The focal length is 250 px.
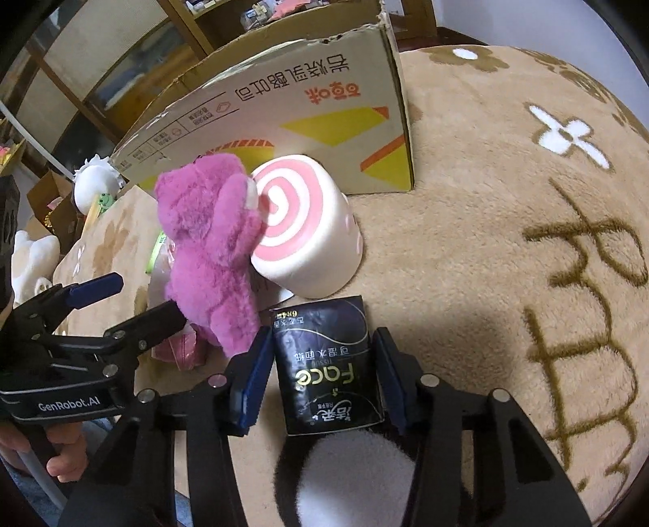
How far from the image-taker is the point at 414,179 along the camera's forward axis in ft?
0.50

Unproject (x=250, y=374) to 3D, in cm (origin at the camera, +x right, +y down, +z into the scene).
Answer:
(-2.7, 3.8, 8.3)

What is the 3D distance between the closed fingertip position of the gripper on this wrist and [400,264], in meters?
0.06

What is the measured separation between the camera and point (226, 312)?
0.372 feet

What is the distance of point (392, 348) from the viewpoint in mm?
98

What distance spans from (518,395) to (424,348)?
5.9 cm

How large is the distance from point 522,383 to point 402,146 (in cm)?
13.9

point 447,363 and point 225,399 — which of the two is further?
point 447,363

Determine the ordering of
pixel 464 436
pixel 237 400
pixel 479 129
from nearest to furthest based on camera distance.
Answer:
pixel 237 400 → pixel 464 436 → pixel 479 129

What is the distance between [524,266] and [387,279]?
8.3cm

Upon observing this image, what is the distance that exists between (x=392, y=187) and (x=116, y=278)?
9.13 inches

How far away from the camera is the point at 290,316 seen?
11.6 cm

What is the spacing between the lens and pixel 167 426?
60 mm

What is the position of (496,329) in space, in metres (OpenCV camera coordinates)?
(0.087, 0.030, 0.102)

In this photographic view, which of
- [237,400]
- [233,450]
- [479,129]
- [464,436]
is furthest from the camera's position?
[479,129]

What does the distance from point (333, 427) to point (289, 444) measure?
0.04 meters

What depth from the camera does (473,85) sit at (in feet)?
0.55

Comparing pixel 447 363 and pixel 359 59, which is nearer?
pixel 359 59

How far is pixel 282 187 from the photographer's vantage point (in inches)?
4.80

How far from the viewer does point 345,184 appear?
0.16 metres

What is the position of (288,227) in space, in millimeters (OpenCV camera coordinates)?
(-16, -19, 111)

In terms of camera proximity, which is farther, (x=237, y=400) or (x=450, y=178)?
(x=450, y=178)

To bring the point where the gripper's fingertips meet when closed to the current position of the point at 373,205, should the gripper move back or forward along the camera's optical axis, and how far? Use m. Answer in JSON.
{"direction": "forward", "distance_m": 0.029}

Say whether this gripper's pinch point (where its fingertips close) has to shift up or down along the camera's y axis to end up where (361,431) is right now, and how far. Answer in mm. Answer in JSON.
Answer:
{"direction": "down", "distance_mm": 48}

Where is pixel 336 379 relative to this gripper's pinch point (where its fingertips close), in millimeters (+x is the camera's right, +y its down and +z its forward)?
(4, 12, -25)

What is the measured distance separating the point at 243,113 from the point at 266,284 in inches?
4.03

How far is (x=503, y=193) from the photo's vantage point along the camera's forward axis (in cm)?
12.4
